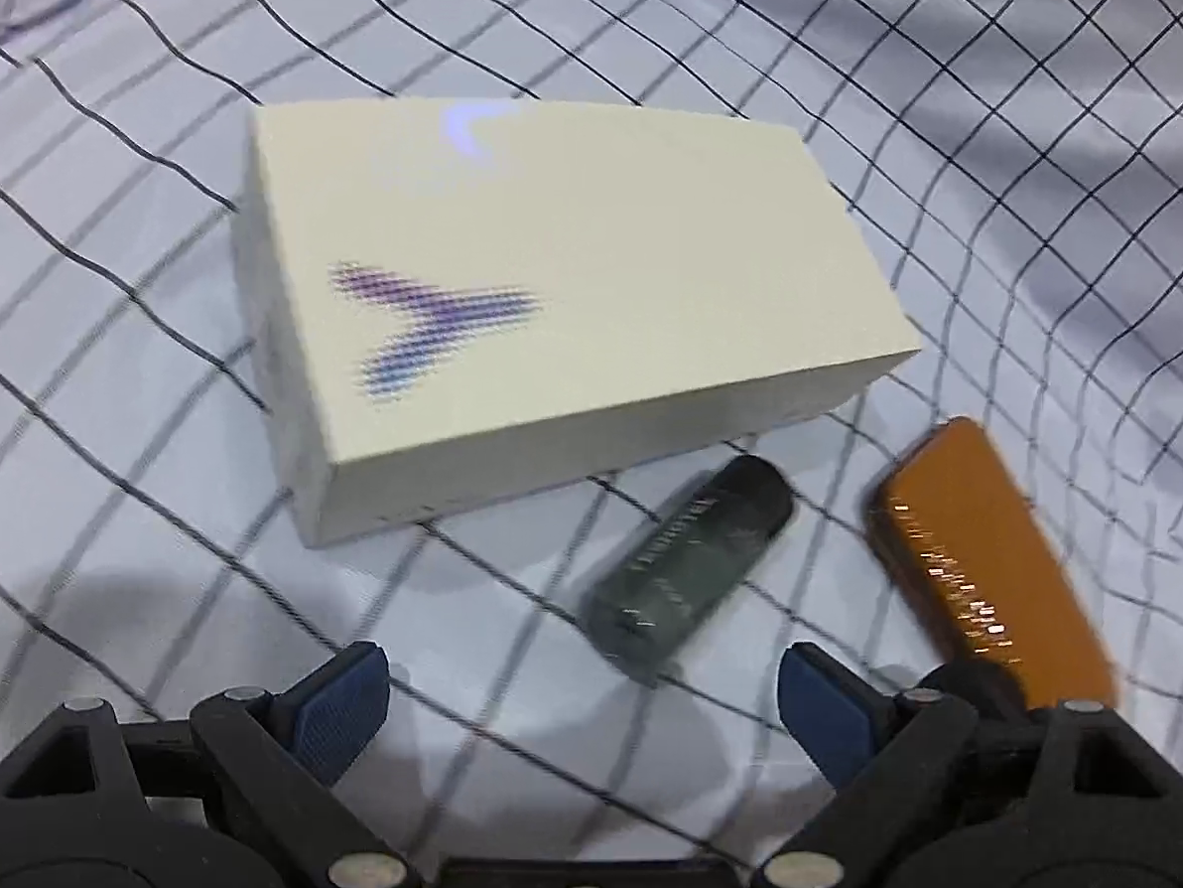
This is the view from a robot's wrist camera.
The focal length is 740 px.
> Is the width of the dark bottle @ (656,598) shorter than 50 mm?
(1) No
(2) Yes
(2)
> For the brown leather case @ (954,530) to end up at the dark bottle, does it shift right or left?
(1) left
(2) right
(1)
